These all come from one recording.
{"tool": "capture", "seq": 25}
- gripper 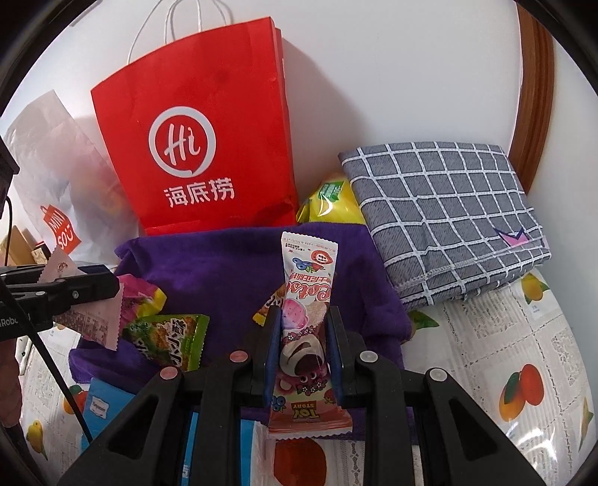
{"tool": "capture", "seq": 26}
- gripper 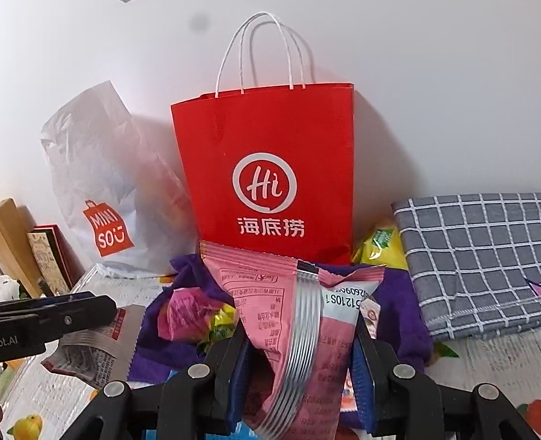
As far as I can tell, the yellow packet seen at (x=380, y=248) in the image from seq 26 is 395 millimeters from the camera.
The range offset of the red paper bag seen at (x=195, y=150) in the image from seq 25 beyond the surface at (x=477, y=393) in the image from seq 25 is 70 millimeters.
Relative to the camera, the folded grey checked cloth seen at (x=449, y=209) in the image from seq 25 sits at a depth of 259 millimeters.
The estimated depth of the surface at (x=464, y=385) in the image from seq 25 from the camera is 146 millimeters.
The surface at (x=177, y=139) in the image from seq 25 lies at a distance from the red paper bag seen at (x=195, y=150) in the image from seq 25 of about 24 millimeters.
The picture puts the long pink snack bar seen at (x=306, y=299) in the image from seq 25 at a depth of 120 millimeters.
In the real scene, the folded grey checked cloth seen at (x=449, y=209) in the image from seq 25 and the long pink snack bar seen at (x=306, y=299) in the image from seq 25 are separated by 250 millimeters, point to point.
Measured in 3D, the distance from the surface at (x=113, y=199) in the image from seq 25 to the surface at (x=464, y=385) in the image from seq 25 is 486 millimeters.
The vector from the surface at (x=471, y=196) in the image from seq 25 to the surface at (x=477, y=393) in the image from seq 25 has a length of 268 millimeters.
